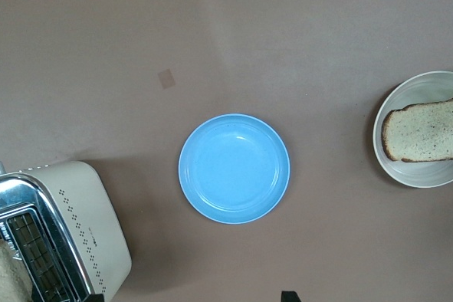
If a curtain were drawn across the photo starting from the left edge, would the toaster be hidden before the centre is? yes
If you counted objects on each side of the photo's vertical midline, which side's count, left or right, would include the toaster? left
